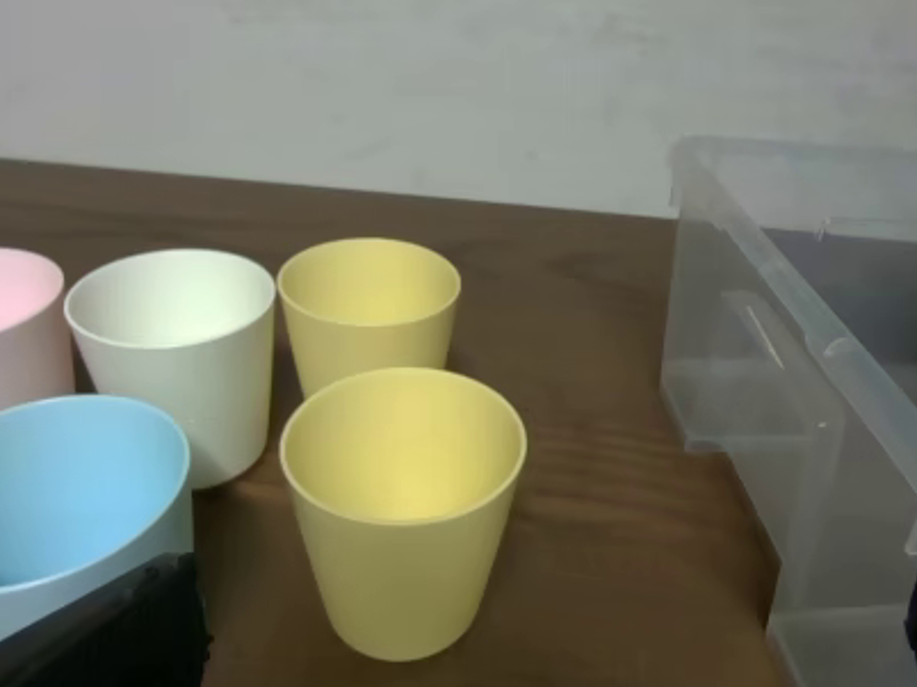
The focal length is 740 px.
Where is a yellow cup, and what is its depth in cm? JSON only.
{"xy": [404, 441], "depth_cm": 27.3}
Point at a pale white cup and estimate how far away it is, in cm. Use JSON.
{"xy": [169, 311], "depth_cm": 32.5}
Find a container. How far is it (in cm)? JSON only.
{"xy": [861, 254], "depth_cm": 40.8}
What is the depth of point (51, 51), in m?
0.539
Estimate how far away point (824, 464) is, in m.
0.240
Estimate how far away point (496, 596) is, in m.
0.289
